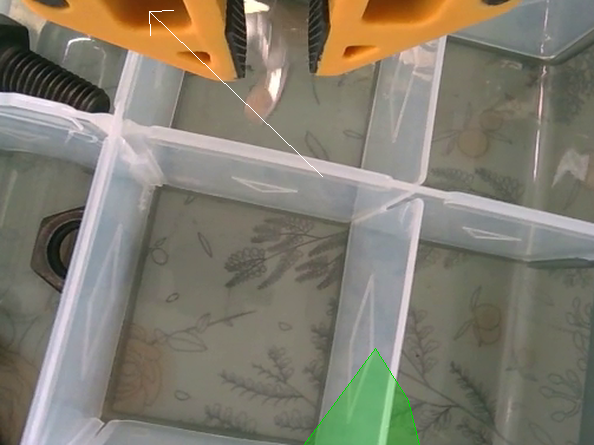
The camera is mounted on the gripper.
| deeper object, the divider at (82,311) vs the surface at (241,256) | surface at (241,256) |
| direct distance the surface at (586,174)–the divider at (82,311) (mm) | 151 |
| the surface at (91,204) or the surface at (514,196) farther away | surface at (514,196) |
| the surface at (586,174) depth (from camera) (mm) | 150 |
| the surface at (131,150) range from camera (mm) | 102 |
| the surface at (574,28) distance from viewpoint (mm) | 149 |
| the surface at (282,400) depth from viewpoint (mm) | 145 |
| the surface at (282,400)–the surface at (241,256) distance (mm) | 47 |
